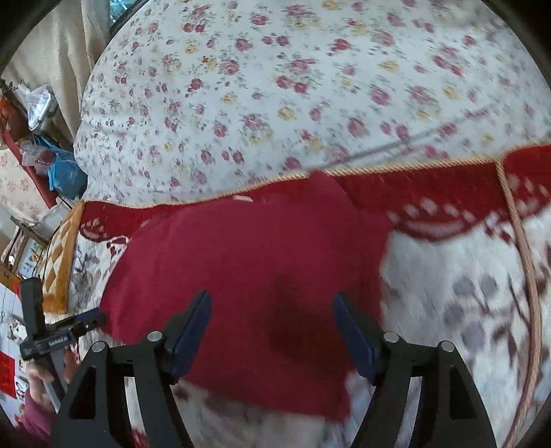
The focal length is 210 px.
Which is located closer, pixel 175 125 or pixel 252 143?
pixel 252 143

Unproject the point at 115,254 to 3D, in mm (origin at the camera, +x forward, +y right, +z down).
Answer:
(442, -407, 44)

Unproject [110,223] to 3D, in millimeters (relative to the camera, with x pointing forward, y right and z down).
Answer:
(489, -477, -41)

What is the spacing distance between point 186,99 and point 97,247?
0.467 m

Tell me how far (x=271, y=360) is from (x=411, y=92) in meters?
0.360

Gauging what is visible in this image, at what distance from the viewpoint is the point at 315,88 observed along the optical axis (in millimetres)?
246

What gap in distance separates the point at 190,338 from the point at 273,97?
1.062ft

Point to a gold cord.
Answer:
(520, 248)

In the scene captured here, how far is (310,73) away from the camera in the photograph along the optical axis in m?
0.240

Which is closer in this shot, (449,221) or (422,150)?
(449,221)

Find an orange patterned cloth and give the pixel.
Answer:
(60,262)

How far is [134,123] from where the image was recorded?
1.309 ft

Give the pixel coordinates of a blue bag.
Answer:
(65, 172)

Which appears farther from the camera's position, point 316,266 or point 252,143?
point 252,143

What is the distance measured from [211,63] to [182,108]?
0.343 ft

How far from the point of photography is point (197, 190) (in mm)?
412

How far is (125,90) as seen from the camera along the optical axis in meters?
0.339

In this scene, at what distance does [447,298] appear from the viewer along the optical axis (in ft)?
0.452

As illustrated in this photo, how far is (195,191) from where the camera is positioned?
41.5cm

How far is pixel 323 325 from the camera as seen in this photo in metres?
0.150
